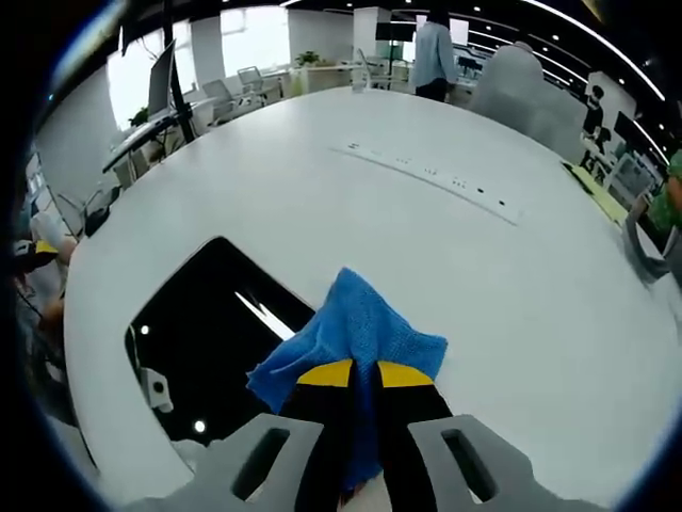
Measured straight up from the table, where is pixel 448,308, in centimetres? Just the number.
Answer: 0.0
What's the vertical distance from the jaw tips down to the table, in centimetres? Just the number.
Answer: 1.8
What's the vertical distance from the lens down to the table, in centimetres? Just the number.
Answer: 15.3
